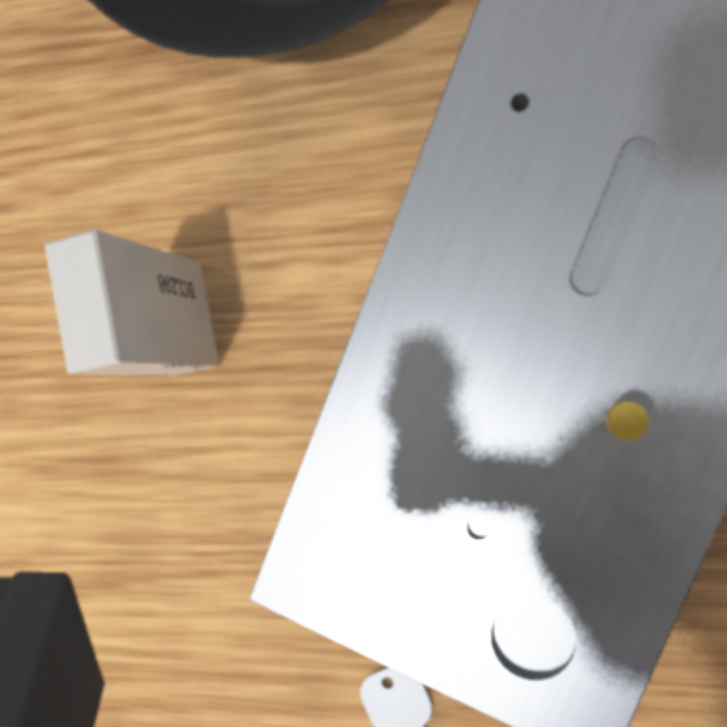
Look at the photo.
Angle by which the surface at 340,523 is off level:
0 deg
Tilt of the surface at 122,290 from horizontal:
90 deg
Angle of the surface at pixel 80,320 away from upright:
90 deg
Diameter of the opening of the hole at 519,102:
5 millimeters
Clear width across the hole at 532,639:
22 millimeters
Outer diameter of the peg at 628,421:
9 millimeters
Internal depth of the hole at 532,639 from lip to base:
6 millimeters
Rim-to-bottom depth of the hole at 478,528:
5 millimeters
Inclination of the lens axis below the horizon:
77 deg
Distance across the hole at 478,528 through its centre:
7 millimeters
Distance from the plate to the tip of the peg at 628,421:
12 millimeters
